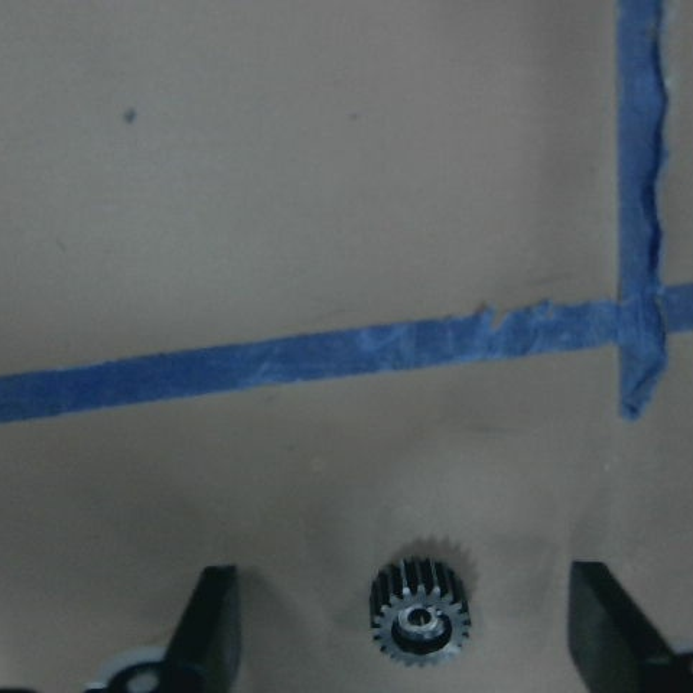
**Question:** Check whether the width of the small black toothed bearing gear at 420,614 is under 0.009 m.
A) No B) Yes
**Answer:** A

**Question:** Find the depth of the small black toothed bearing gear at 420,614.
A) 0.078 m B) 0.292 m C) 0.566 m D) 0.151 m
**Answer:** D

